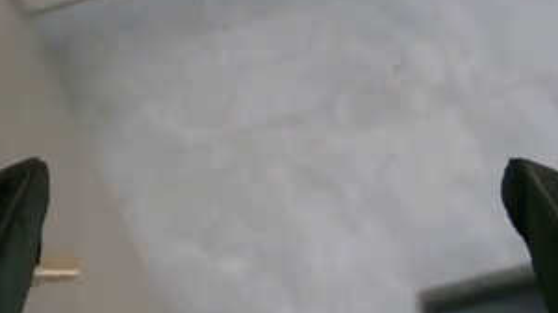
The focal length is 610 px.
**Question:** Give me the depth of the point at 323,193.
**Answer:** 795 millimetres.

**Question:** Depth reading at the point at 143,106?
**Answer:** 794 millimetres.

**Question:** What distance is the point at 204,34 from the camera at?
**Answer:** 825 millimetres.

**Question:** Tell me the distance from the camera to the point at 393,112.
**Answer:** 828 millimetres.

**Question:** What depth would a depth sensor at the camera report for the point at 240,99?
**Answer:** 810 millimetres.

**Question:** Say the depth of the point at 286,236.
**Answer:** 776 millimetres.

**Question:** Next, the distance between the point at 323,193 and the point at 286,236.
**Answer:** 74 millimetres.

